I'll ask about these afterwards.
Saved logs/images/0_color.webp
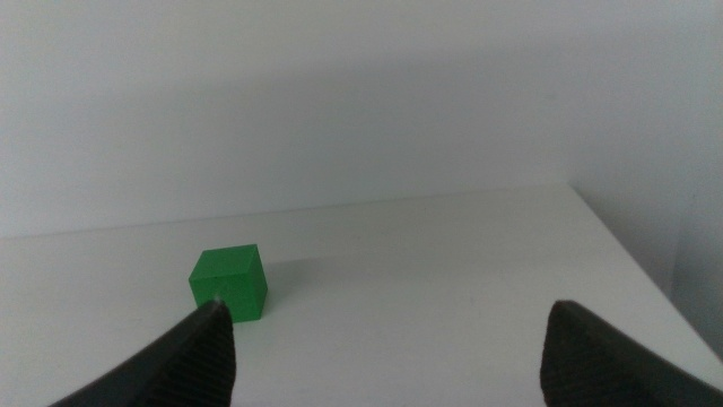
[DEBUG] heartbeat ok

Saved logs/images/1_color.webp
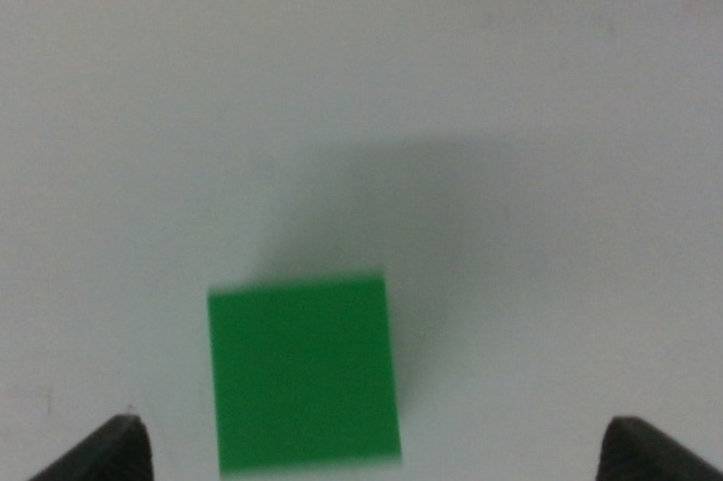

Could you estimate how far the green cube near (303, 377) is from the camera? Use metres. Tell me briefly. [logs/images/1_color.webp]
Somewhere near 0.190 m.
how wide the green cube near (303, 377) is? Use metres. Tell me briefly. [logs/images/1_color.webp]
Probably around 0.047 m.
